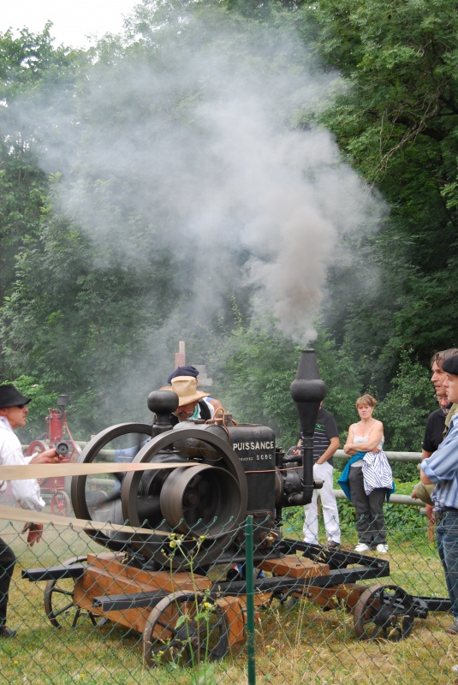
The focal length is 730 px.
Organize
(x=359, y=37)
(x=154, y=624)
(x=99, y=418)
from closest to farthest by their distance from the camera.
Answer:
(x=154, y=624) → (x=359, y=37) → (x=99, y=418)

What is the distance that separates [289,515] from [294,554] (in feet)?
11.2

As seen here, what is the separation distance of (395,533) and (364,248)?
23.6ft

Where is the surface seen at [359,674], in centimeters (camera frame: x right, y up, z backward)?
(66, -167, -366)

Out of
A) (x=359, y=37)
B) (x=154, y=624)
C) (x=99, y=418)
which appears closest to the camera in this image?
(x=154, y=624)

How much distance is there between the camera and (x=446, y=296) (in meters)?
12.5

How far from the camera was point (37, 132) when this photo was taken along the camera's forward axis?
798 inches

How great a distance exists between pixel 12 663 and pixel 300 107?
10.1 meters

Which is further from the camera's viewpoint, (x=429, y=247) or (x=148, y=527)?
(x=429, y=247)

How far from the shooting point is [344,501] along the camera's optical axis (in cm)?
785

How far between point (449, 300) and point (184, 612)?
10014 mm

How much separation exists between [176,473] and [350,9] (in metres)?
9.78

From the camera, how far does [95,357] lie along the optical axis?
16641mm

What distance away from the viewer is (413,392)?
12367mm

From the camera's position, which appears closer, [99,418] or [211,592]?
[211,592]

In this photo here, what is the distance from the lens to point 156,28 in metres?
17.3

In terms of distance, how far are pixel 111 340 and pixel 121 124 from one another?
5015 mm

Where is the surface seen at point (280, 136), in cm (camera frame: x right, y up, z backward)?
(82, 329, -1165)

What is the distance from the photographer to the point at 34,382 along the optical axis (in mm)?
17484

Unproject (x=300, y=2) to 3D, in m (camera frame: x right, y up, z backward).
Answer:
(1.41, 6.71, -14.42)

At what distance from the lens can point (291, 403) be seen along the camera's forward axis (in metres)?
10.7

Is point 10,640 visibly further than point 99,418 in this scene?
No

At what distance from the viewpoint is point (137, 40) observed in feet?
57.2
